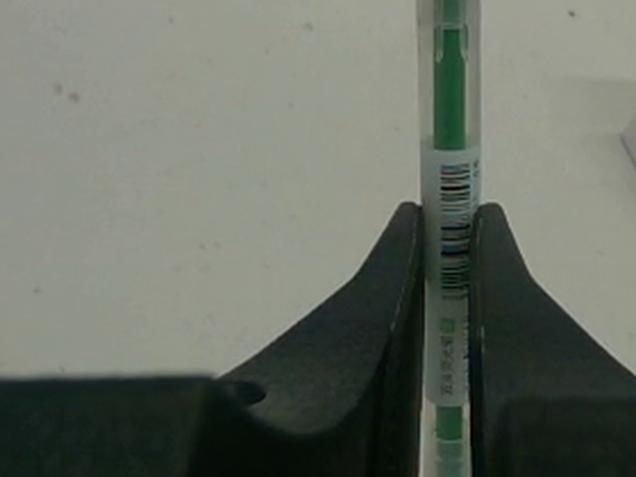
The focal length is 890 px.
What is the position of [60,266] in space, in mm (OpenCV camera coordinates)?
(-129, 13, 490)

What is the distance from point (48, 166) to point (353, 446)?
18.72 inches

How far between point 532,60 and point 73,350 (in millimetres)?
427

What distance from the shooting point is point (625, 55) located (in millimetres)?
751

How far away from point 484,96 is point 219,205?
0.237m

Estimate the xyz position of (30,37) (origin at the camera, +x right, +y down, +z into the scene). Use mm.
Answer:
(-173, -124, 572)

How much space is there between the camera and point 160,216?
0.523 metres

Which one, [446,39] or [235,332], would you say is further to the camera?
[235,332]

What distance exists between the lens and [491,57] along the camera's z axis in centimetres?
69.2

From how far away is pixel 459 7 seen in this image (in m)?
0.125

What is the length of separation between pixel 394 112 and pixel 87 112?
20.1 centimetres

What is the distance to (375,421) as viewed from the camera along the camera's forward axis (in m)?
0.090

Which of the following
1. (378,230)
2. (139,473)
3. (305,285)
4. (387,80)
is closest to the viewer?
(139,473)

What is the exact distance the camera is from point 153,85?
1.892ft

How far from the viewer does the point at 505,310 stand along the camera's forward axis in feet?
0.330

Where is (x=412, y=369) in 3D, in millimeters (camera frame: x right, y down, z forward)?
(13, 18, 125)

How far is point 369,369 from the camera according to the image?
0.291 ft

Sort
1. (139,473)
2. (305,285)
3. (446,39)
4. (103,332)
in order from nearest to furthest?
(139,473), (446,39), (103,332), (305,285)

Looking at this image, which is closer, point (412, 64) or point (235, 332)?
point (235, 332)

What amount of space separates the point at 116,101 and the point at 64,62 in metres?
0.042

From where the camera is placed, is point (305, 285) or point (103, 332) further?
point (305, 285)

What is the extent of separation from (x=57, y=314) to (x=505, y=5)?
0.456 m

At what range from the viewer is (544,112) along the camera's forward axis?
67.1 centimetres
